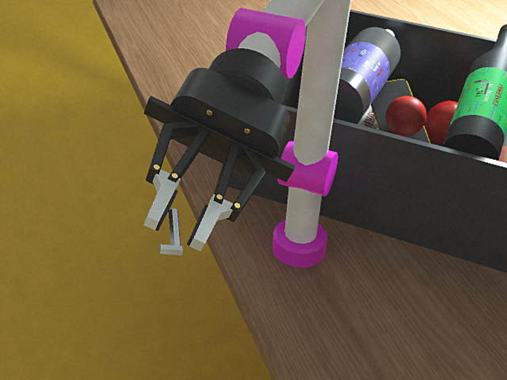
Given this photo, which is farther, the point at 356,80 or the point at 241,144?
the point at 356,80

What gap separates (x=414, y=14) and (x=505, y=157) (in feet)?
2.53

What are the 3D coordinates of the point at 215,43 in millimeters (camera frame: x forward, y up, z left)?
(1471, 332, 85)

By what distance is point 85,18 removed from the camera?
319.3 cm

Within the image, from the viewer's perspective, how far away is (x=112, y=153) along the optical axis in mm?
2296

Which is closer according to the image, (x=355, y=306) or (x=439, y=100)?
(x=355, y=306)

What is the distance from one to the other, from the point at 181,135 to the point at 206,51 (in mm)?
943

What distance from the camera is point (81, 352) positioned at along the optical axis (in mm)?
1612

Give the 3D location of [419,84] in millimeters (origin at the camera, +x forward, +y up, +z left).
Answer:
(1240, 202, -318)

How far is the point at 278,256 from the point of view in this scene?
0.92 meters

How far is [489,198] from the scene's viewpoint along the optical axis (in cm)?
86.7

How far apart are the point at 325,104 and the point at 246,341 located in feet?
3.34

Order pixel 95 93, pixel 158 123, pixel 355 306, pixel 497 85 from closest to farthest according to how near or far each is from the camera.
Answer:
pixel 355 306
pixel 497 85
pixel 158 123
pixel 95 93

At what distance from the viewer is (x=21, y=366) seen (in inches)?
61.88

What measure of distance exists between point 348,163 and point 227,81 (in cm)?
41.7

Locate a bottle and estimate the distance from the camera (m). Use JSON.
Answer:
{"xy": [364, 72], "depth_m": 0.968}

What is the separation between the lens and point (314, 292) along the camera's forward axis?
2.877ft

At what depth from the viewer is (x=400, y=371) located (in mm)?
780
